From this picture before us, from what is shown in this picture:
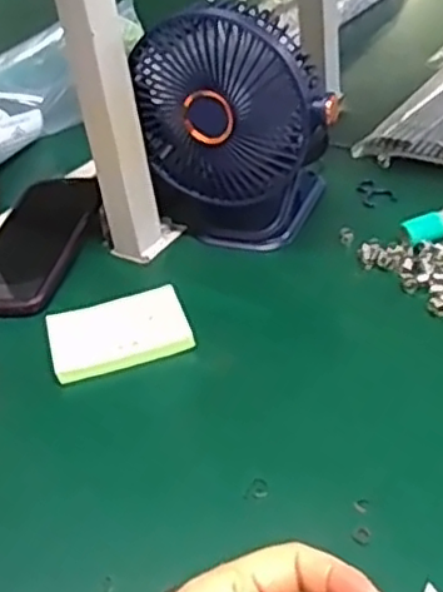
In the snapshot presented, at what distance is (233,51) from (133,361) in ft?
0.774

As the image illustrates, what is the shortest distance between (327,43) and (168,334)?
1.443ft

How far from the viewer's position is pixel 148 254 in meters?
0.651

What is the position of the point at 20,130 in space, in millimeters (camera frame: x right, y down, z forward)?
(-222, -183, 854)

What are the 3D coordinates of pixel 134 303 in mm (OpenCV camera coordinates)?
(-64, 5, 572)

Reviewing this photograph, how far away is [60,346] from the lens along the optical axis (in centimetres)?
54.8

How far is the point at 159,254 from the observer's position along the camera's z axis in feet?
2.163

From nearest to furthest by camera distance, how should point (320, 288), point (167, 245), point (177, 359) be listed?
point (177, 359) < point (320, 288) < point (167, 245)

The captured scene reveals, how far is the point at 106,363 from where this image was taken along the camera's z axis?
540 millimetres

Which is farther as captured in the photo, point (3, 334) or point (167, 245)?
point (167, 245)

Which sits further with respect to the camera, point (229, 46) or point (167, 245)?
point (167, 245)

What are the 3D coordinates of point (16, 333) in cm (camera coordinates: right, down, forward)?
(-15.3, 2.8, 58.3)

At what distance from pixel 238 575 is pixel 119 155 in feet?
1.205

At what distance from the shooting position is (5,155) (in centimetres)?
83.6

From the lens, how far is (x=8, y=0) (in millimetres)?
1742

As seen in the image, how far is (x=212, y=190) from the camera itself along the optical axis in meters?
0.620

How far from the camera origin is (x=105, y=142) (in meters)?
0.595

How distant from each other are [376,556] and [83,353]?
23.9 centimetres

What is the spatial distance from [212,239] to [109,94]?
158 millimetres

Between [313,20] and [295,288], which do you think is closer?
[295,288]

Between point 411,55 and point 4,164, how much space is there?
580mm

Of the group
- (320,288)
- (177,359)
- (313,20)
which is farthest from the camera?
(313,20)

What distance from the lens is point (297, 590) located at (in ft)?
1.049
